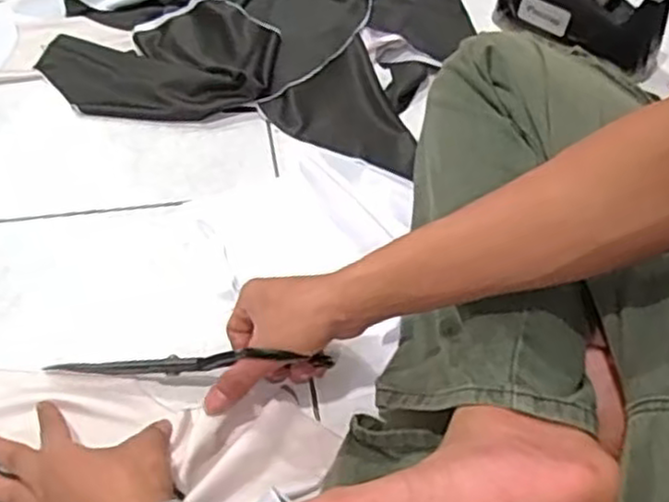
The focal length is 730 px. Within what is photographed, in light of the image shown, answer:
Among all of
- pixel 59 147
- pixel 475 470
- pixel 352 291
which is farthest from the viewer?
pixel 59 147

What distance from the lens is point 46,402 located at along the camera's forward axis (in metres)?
0.566

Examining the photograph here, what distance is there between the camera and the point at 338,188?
0.714 meters

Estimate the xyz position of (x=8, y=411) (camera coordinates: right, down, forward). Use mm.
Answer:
(-251, 123, 564)

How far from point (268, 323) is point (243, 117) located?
0.336 metres

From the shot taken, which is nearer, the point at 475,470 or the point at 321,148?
the point at 475,470

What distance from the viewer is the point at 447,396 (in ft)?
1.638

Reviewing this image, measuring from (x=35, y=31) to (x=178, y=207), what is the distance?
354 mm

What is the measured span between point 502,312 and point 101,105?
1.641ft

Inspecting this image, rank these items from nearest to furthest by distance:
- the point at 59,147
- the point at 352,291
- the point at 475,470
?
1. the point at 475,470
2. the point at 352,291
3. the point at 59,147

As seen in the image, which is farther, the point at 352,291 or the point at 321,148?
the point at 321,148

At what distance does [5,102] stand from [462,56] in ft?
1.665

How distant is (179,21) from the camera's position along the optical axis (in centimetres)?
84.0

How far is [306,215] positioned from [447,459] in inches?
12.25

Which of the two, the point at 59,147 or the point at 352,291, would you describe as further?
the point at 59,147

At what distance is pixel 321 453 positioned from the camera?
1.831 ft

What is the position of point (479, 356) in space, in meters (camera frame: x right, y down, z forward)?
(0.096, 0.070, 0.493)

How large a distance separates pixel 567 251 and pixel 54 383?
398mm

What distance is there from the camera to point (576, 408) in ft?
1.521

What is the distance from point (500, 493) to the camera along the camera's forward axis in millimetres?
413

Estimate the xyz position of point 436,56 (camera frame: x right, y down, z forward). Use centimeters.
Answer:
(11.7, -22.5, 83.3)

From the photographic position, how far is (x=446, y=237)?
48.7 centimetres

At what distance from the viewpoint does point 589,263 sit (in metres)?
0.462
